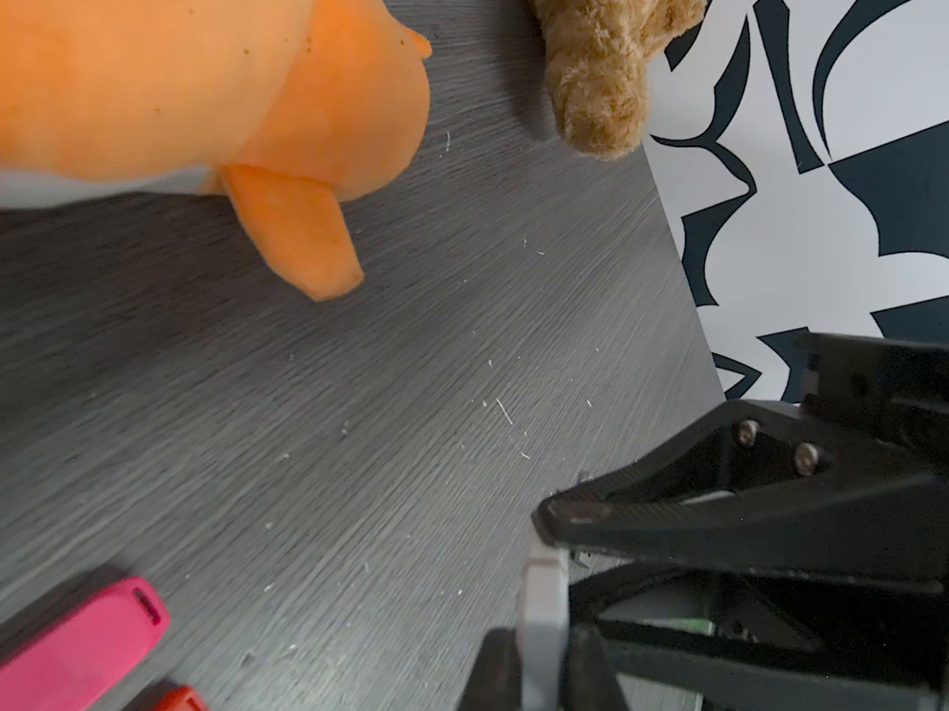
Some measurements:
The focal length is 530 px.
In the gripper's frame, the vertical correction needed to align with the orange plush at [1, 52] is 9.0 cm up.
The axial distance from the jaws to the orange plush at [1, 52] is 2.2 cm.
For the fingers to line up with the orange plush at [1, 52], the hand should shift 7.4 cm left.
